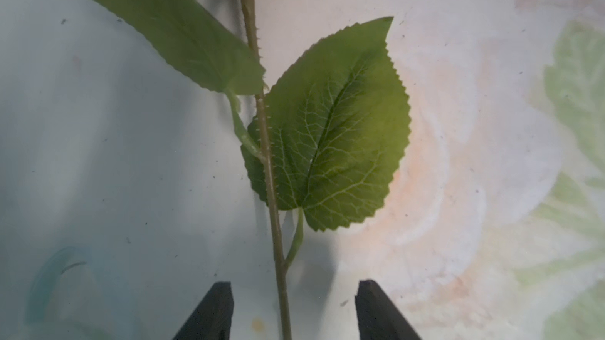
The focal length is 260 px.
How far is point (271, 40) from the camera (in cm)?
12.5
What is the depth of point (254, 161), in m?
0.121
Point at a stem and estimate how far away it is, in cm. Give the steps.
Position in the image: (300, 220)
Edge pixels: (289, 266), (303, 214)
Span in the image = √((303 - 289)² + (266 - 214)²) = 54 px
Physical span ≈ 2.3 cm
Depth = focal length · physical span / span in the image = 260 · 2.3 / 54 = 11.1 cm
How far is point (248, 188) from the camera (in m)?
0.123
